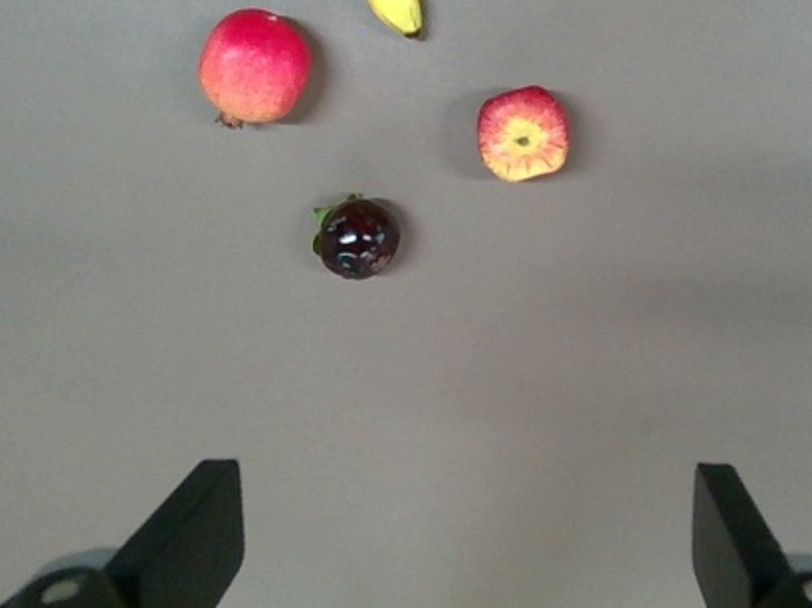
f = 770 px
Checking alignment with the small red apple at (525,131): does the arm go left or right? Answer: right
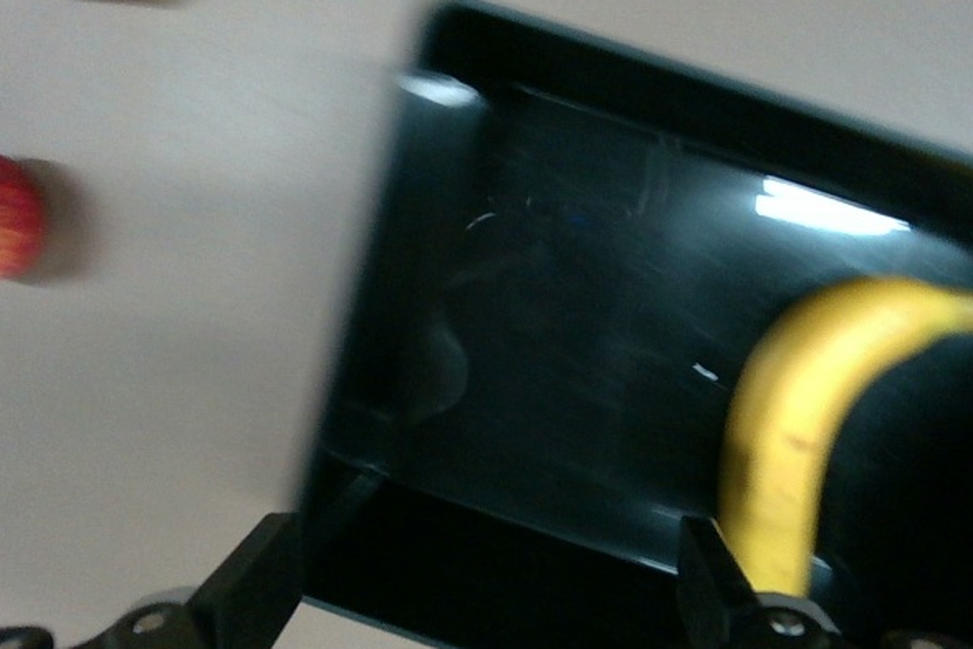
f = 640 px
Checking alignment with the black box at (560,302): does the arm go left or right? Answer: right
